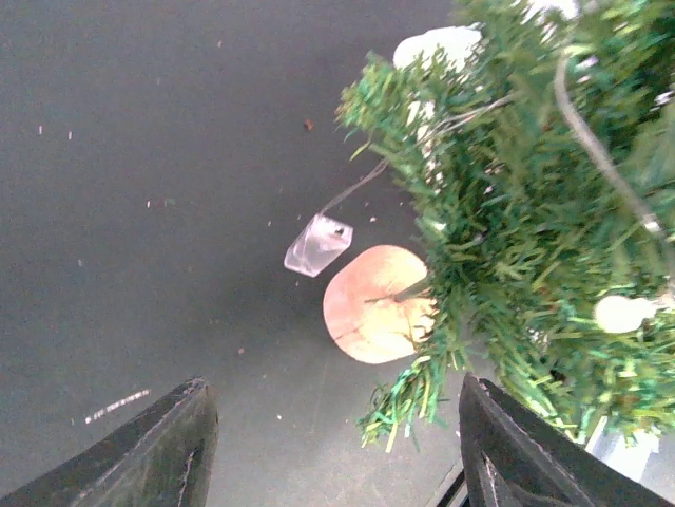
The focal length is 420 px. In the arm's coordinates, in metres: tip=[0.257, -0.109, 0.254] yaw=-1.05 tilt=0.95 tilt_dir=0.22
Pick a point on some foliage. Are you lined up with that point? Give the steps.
Foliage: pixel (528, 235)
Spot straight below the gripper: (213, 435)
Error right in the picture: about 0.114 m
Error up in the picture: about 0.086 m
Picture right, in the arm's axes = (cos(yaw), sin(yaw)) = (cos(-1.05), sin(-1.05)) = (0.498, -0.867)
Picture up, in the arm's axes = (-sin(yaw), cos(yaw)) = (0.867, 0.498)
Move = error right * picture right + error up * picture up = 0.114 * (0.498, -0.867) + 0.086 * (0.867, 0.498) = (0.131, -0.056) m
Goal = tip + move = (0.257, -0.109) + (0.131, -0.056) = (0.388, -0.165) m
Distance to move = sqrt(0.131^2 + (-0.056)^2) = 0.142 m
Lined up (within 0.02 m)? 0.142 >= 0.02, so no
